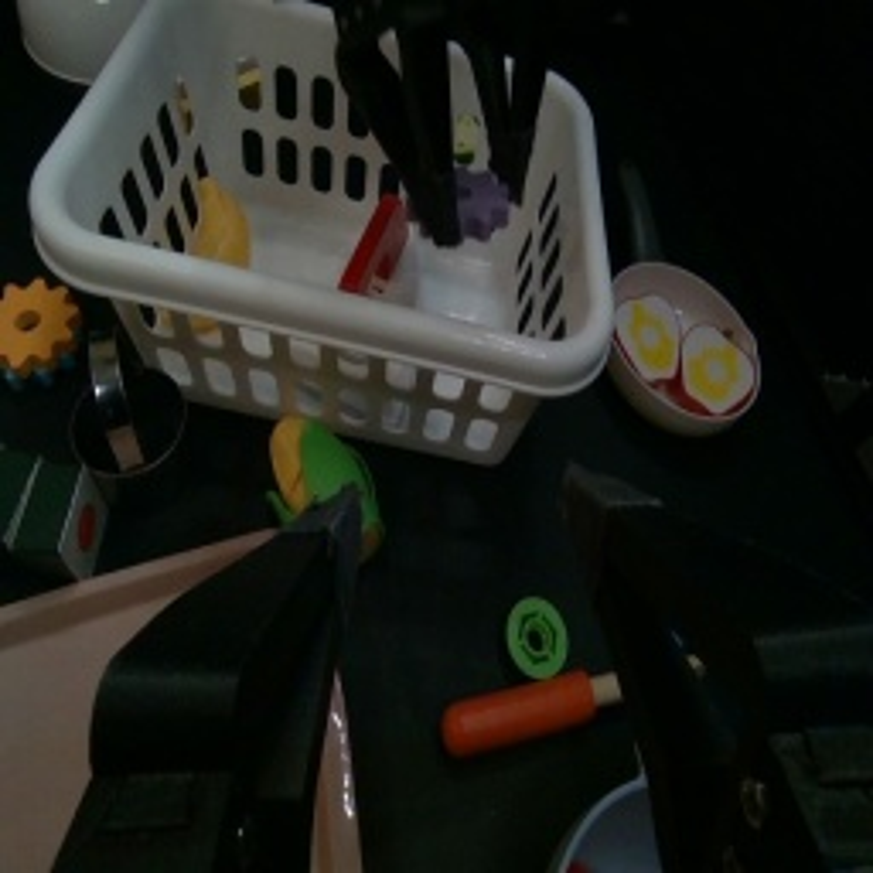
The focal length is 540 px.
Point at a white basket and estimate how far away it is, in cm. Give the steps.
Pixel: (455, 356)
Edge pixels: (45, 157), (608, 282)
Size in pixels = sqrt((608 - 45)**2 + (282 - 157)**2) = 577 px
True size ~ 30.2 cm
Depth = focal length * true size / size in pixels = 540 * 30.2 / 577 = 28.3 cm
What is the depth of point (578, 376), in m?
0.281
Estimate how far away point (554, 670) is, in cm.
30.5
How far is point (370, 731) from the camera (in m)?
0.284
